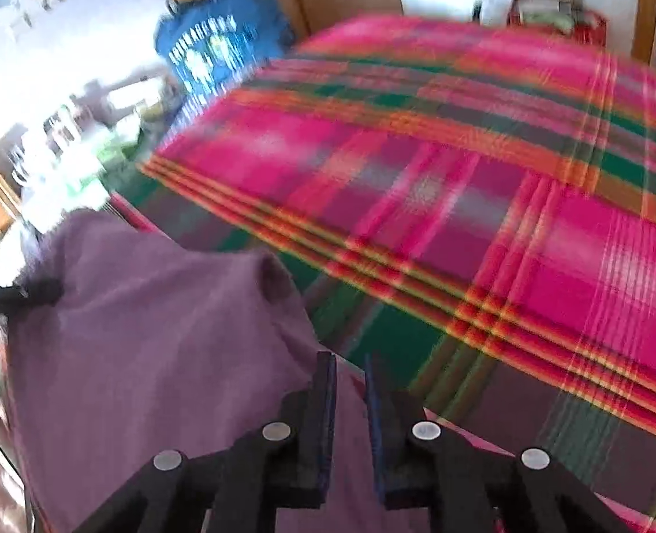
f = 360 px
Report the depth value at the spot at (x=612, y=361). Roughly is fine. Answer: About 124 mm.
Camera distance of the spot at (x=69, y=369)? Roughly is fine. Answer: About 187 mm.
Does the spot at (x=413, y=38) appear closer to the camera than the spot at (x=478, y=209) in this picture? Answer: No.
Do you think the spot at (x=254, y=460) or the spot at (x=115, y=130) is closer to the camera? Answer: The spot at (x=254, y=460).
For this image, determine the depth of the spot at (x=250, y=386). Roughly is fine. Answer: About 142 mm.
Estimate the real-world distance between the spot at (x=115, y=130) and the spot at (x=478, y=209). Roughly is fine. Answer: About 848 mm.
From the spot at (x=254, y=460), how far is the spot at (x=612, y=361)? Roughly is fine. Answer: About 162 mm.
